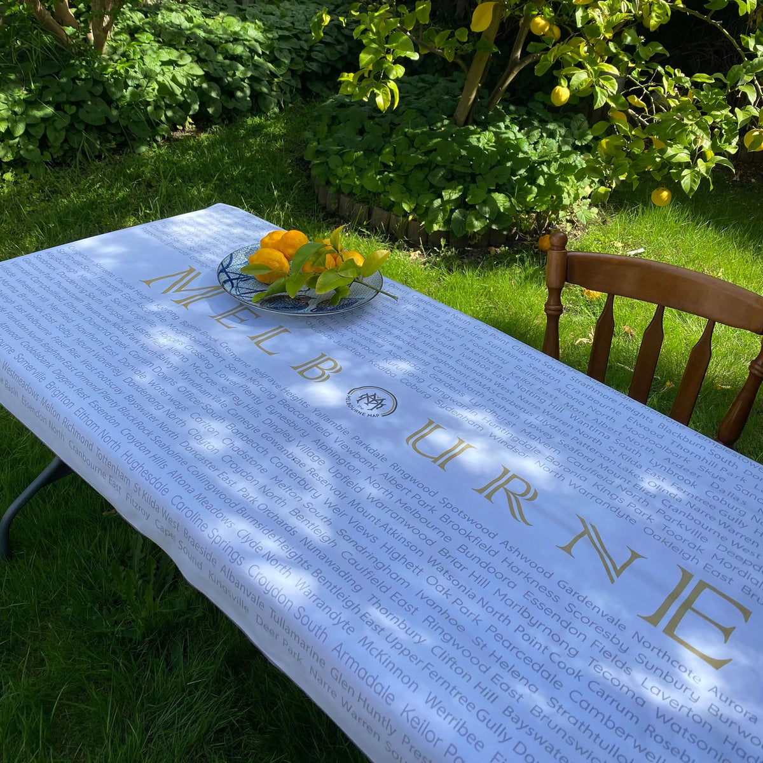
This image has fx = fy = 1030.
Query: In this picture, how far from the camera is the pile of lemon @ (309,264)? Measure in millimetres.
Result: 1975 millimetres
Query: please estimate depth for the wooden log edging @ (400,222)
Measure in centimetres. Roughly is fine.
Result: 379 centimetres
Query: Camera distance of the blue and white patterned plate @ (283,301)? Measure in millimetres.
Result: 2018 millimetres
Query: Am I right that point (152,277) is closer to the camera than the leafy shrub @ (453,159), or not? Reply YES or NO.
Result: YES
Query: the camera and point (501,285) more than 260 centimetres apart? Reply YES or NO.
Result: YES
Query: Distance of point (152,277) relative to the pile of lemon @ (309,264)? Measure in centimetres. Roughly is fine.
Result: 35 centimetres
